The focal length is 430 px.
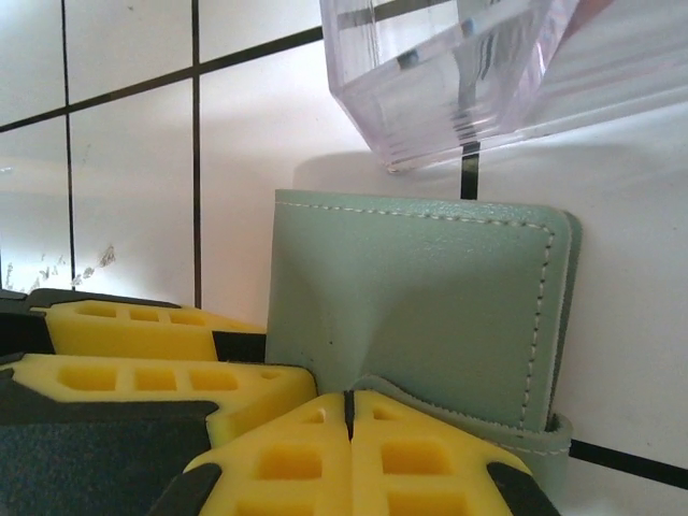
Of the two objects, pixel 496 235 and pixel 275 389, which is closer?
pixel 496 235

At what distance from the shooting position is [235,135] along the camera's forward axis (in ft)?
0.426

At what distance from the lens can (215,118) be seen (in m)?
0.135

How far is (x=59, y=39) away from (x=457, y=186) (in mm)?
196

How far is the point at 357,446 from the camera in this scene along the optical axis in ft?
0.224

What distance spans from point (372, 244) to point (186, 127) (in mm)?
91

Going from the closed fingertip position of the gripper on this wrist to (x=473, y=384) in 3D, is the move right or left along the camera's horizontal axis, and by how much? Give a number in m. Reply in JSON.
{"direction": "right", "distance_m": 0.022}

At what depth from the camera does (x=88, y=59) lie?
17.4 cm

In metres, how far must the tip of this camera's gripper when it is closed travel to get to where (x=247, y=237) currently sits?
0.065

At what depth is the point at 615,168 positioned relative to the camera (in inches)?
3.03

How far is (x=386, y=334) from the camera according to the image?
0.288 feet

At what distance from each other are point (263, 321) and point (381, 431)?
0.066m

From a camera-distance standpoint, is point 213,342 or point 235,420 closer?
point 235,420

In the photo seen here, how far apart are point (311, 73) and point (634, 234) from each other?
85 millimetres

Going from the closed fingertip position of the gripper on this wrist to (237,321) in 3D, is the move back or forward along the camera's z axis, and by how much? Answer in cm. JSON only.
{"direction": "forward", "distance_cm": 4.2}

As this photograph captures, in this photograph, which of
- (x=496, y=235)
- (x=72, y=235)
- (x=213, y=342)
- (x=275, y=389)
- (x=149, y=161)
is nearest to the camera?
(x=496, y=235)

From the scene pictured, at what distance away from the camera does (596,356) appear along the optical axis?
0.081 metres

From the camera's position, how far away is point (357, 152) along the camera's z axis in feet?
0.350

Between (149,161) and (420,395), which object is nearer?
(420,395)

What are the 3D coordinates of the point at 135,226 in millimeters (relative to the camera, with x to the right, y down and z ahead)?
(-81, -14, 164)

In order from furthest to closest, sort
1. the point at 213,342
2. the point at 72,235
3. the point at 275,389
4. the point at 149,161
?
the point at 72,235, the point at 149,161, the point at 213,342, the point at 275,389

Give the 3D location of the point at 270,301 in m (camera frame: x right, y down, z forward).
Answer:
(-0.021, 0.011, 0.121)

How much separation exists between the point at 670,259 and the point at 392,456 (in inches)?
2.33

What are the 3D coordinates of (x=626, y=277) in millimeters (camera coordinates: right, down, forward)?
(52, 3, 77)

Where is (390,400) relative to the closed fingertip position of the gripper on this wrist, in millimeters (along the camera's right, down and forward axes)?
(7, -7, -9)

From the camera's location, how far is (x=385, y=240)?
86 mm

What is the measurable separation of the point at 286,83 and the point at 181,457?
9.6cm
